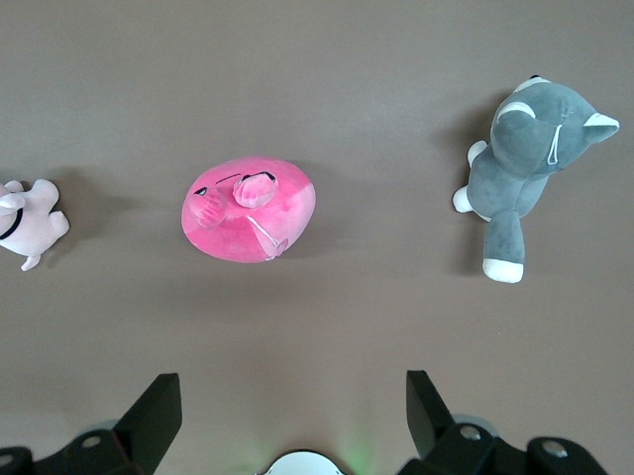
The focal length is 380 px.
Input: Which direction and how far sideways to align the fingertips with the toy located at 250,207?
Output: 6.7 cm to the left
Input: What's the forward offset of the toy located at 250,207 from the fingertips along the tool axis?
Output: 29.1 cm
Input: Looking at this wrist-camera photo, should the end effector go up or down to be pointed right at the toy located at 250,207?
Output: up
